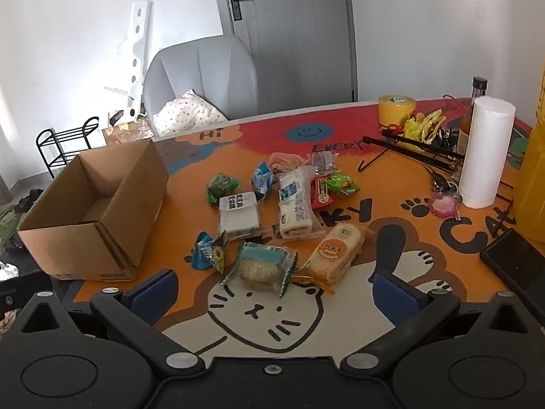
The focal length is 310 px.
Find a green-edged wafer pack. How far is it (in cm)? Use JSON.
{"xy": [262, 269], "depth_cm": 32.3}
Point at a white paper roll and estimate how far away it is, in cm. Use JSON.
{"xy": [485, 153], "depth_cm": 32.0}
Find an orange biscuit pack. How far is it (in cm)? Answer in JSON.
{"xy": [335, 252], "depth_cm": 32.1}
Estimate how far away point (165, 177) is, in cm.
48.8
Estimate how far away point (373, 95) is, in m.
1.80
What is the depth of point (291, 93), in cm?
214.9
